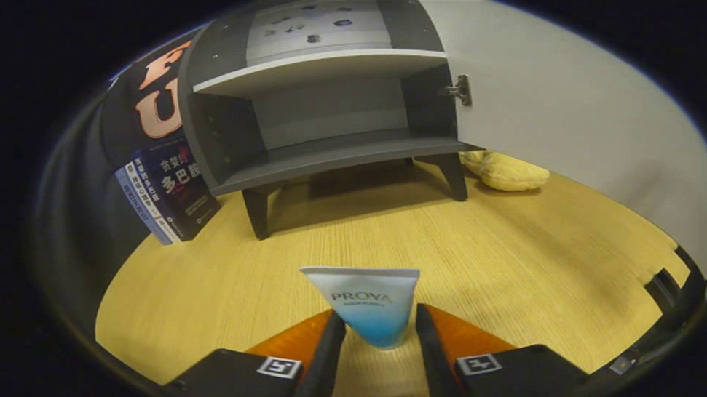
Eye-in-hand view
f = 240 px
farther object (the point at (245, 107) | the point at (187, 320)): The point at (245, 107).
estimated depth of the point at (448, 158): 405 millimeters.
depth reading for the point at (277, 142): 646 millimeters.
